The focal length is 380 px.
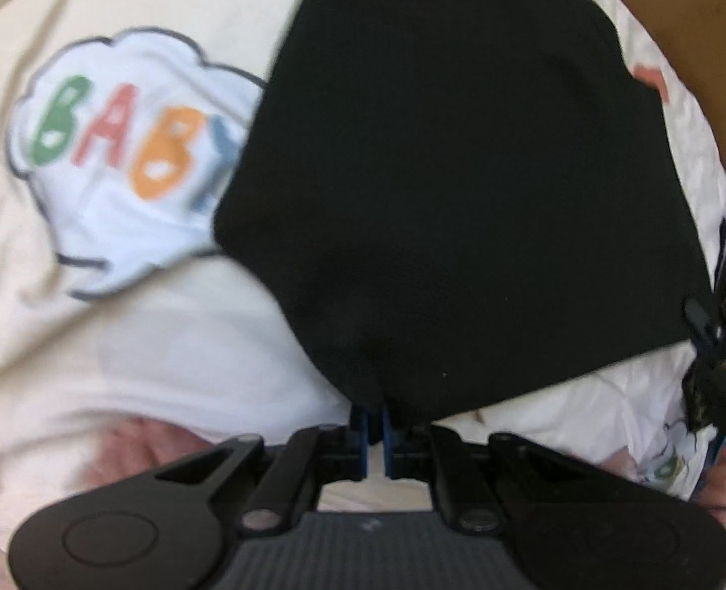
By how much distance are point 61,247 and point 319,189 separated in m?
0.119

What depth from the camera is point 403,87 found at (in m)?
0.155

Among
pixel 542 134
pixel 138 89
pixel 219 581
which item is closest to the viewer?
pixel 219 581

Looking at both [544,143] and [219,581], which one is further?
[544,143]

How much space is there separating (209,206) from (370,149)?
0.073 metres

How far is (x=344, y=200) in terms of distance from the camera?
15.4cm

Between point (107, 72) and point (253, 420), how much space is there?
0.180 metres

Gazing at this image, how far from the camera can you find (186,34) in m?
0.132

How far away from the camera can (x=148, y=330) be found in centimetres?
14.0

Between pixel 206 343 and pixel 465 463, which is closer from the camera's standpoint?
pixel 465 463

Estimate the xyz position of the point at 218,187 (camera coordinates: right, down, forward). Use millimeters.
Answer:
(-62, -47, 150)

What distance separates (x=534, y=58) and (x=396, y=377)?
0.193 metres

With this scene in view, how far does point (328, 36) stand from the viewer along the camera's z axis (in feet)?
0.478

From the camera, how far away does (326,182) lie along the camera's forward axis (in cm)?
15.2

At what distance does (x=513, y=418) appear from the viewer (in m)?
0.186

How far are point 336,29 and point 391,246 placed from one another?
11.0 cm

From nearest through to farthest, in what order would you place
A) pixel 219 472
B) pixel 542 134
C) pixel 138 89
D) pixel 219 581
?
pixel 219 581 → pixel 219 472 → pixel 138 89 → pixel 542 134

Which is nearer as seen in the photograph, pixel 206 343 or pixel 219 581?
pixel 219 581

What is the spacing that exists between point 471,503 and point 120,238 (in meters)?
0.158

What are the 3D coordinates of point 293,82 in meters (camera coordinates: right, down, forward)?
(-0.031, -0.096, 0.147)

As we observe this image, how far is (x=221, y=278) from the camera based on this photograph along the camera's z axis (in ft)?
0.486

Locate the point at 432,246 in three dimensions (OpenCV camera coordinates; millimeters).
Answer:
(31, -22, 165)

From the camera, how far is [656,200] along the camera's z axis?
190mm
